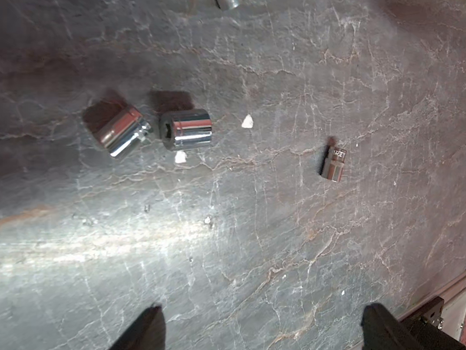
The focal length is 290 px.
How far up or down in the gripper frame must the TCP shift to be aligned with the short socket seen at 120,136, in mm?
up by 36 millimeters
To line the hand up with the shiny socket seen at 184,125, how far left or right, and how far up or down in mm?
left by 39 millimeters, then up by 35 millimeters
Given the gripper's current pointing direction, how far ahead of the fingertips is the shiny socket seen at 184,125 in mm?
72 millimeters
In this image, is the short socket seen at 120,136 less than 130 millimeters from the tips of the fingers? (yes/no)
yes
